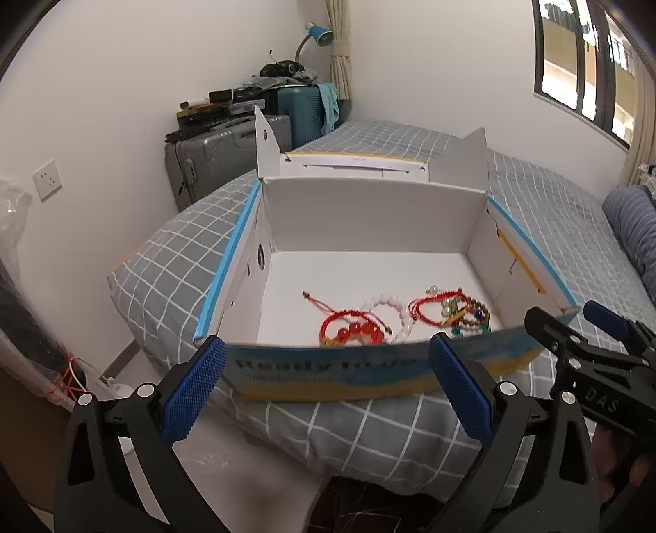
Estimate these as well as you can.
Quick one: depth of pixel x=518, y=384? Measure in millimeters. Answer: 214 millimeters
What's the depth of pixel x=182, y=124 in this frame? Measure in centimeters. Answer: 66.9 centimeters
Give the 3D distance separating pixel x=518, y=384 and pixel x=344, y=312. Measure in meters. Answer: 0.240 meters
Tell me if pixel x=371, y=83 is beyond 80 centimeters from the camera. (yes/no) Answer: yes
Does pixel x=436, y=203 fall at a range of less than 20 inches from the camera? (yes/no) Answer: yes
